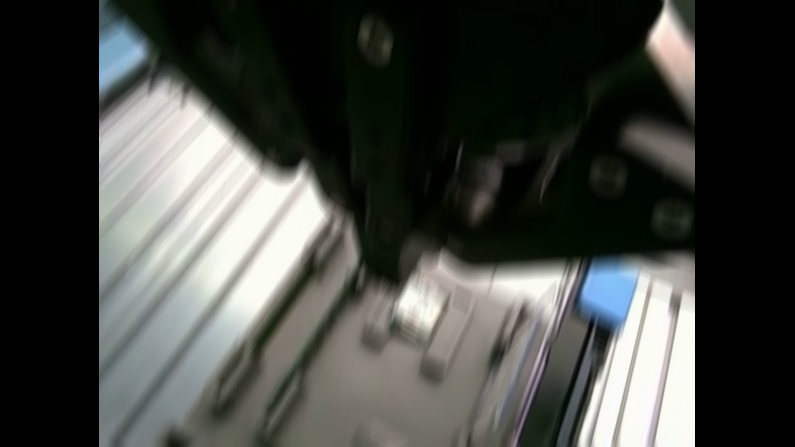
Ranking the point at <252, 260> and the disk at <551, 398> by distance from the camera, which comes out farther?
point at <252, 260>
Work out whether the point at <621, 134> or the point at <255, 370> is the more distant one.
point at <255, 370>
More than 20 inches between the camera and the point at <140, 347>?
No
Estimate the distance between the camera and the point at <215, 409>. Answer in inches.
12
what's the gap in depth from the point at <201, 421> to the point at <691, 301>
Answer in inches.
2
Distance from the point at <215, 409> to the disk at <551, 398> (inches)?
9
